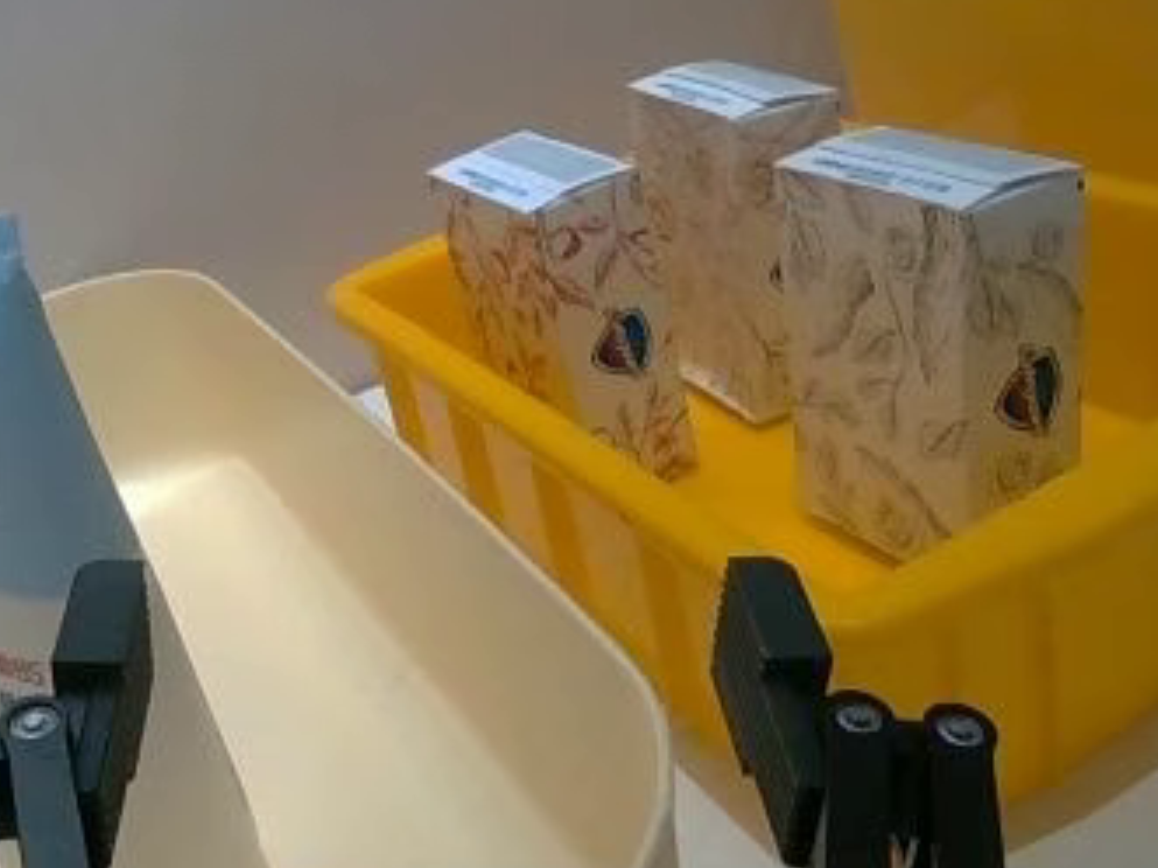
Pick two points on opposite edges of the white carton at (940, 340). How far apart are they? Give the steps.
Real size ≈ 6.7 cm
Endpoints: (792, 350), (1082, 332)
Size in the image = √((1082 − 792)² + (350 − 332)²) = 291 px
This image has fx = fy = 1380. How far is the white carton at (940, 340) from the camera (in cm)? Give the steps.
Depth = focal length × real size / size in the image = 1380 × 6.7 / 291 = 31.8 cm
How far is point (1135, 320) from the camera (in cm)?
36.4
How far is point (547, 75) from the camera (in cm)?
52.7
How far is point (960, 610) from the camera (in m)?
0.238
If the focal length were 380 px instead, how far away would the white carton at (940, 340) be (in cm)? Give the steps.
Depth = focal length × real size / size in the image = 380 × 6.7 / 291 = 8.7 cm
